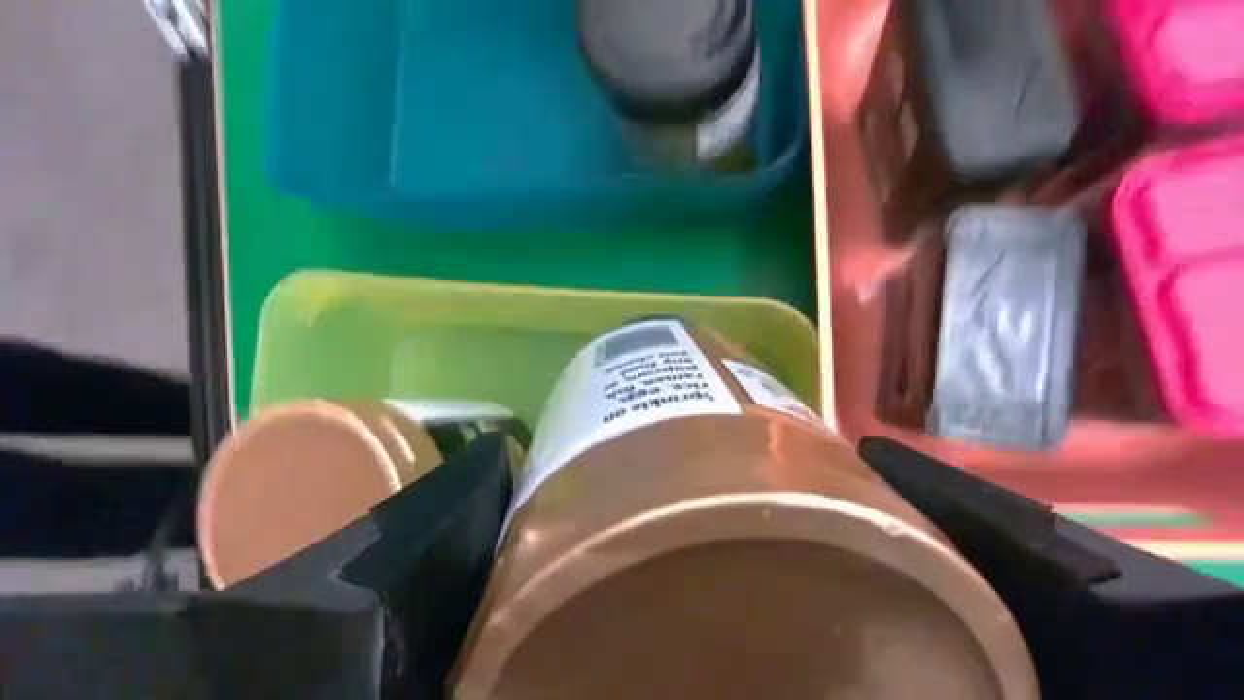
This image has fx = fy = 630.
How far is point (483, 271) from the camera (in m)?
0.272
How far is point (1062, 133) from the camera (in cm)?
14.9
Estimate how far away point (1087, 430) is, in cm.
20.8
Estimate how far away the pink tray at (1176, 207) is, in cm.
14.7
